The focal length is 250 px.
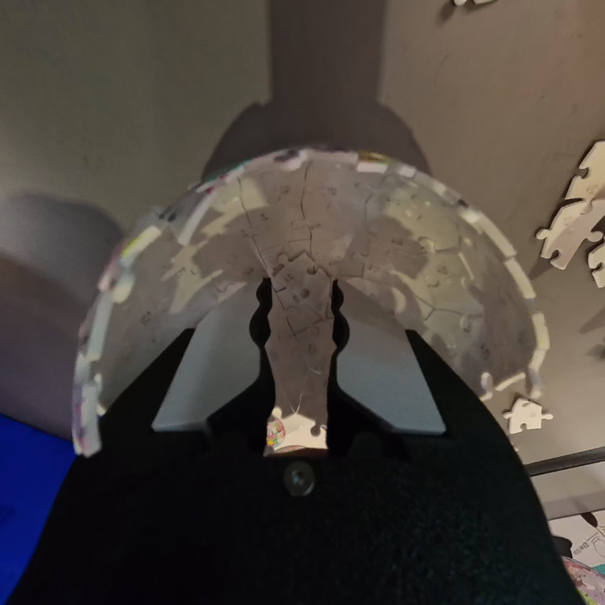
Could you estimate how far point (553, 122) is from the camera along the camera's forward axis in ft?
0.398

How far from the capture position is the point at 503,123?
122mm

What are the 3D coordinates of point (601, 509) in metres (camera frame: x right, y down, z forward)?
(0.310, 0.215, 0.264)

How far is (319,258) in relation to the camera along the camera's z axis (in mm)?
142

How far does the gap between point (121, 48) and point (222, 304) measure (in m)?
0.120

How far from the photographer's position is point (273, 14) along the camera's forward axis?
10.6 centimetres

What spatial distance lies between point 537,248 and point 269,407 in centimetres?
17.5

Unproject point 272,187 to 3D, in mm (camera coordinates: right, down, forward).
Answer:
(-10, -39, 85)

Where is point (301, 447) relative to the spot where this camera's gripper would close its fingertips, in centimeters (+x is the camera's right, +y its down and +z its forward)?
(0.0, 13.7, 7.9)

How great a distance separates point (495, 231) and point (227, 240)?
9.0cm

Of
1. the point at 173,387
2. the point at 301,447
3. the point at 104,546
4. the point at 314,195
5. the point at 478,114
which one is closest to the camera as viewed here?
the point at 104,546

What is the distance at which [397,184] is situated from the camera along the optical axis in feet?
0.216

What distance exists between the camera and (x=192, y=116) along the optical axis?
0.397 ft

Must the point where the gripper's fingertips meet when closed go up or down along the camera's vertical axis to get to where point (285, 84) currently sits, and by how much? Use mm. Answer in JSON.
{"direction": "up", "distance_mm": 89}

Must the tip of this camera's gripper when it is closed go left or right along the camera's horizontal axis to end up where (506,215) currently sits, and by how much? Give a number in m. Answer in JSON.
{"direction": "right", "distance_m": 0.113}

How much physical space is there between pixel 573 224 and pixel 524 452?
202 millimetres

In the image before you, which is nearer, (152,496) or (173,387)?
(152,496)

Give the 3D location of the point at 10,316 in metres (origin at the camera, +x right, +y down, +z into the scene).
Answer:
(-0.191, 0.009, 0.166)

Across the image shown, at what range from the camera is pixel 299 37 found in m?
0.109

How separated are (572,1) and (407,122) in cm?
7.2

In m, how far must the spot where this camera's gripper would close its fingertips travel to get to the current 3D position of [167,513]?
0.112

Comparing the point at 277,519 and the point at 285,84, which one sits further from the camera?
the point at 285,84

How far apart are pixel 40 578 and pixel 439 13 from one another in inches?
7.95

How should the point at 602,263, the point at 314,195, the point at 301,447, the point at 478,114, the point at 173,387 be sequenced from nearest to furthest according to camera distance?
the point at 173,387, the point at 314,195, the point at 478,114, the point at 602,263, the point at 301,447

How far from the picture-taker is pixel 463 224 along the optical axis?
63 millimetres

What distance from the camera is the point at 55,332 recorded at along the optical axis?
0.172 m

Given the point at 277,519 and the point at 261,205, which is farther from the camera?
the point at 261,205
